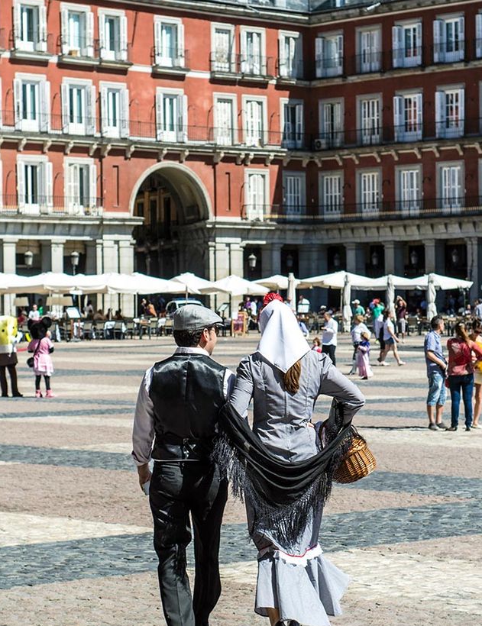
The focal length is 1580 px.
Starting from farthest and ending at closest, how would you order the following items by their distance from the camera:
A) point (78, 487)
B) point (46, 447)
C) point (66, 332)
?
point (66, 332), point (46, 447), point (78, 487)

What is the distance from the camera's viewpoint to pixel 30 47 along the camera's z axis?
227 feet

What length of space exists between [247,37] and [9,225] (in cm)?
1645

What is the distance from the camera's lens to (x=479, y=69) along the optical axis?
2882 inches

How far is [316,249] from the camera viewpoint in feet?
260

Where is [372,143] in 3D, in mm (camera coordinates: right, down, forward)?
(6431, -8318, 77069)

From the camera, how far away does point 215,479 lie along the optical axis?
26.4 feet

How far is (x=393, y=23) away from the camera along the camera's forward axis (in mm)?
75246

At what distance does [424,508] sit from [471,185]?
2459 inches

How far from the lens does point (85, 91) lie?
234 feet

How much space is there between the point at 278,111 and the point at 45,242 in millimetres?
15257

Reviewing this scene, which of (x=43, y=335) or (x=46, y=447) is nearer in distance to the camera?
(x=46, y=447)

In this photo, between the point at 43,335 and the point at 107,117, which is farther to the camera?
the point at 107,117

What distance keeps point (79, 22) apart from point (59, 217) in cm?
890

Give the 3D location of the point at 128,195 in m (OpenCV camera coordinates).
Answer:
(-5.22, -5.48, 73.20)

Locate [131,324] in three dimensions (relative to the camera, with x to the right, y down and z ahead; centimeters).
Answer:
(-438, 47, 6324)

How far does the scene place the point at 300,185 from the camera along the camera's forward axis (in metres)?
79.6

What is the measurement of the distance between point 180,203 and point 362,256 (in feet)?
31.0

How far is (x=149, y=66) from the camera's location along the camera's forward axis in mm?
73188

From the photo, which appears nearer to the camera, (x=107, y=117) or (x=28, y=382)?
(x=28, y=382)

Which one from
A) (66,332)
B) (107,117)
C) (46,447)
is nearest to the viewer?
(46,447)

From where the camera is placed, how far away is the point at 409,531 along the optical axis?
11.5m

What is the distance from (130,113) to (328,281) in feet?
61.4
